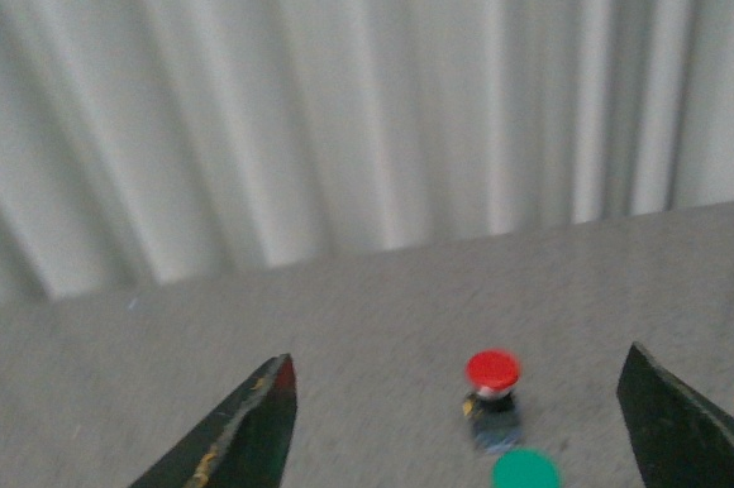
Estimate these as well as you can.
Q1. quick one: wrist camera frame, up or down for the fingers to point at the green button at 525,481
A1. Down

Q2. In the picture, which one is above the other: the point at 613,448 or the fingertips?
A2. The fingertips

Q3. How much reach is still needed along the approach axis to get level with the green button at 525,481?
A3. 0.102 meters

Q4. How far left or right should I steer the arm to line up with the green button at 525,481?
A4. Right by 0.059 meters

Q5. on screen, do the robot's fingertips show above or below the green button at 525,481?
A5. Above

